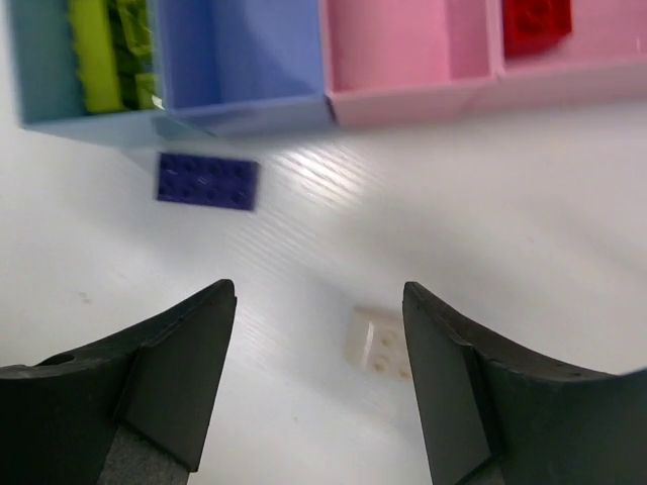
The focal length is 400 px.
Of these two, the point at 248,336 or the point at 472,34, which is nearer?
the point at 472,34

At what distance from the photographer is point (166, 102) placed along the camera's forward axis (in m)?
0.181

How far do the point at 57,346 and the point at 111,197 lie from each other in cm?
11.4

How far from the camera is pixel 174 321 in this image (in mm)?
101

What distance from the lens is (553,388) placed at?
0.157 feet

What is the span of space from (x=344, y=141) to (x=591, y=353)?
204mm

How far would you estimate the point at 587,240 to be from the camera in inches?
9.47

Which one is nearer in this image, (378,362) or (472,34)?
(472,34)

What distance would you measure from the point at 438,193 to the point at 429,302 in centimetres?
14.2

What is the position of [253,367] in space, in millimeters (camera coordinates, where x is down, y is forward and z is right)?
(86, 265, -53)

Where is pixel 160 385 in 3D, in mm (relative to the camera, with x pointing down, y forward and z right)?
(33, 88, -39)

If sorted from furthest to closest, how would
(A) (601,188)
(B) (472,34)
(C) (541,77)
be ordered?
(A) (601,188) → (B) (472,34) → (C) (541,77)

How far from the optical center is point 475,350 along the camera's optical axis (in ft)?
0.271

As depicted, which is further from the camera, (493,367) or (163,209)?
(163,209)

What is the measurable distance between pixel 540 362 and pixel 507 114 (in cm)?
20.2

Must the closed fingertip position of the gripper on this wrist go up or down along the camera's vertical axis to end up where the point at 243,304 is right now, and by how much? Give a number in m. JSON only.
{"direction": "down", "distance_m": 0.024}

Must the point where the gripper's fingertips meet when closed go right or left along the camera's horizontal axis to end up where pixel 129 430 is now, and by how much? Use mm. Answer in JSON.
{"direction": "left", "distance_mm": 33}

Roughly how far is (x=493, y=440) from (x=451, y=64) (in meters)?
0.221

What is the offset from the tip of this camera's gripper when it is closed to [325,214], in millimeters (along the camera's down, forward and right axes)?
(-35, 104, 1)

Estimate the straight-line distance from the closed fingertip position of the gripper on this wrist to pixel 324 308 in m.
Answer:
0.112

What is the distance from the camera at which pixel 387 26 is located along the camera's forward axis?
23.8 centimetres

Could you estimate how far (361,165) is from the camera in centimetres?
24.8

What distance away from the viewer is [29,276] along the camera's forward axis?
0.274 m

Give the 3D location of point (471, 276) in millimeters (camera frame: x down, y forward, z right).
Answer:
(23, 248, 87)

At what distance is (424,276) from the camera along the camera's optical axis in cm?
25.1

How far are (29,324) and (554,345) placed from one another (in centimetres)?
35.5

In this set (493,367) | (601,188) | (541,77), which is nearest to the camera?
(493,367)
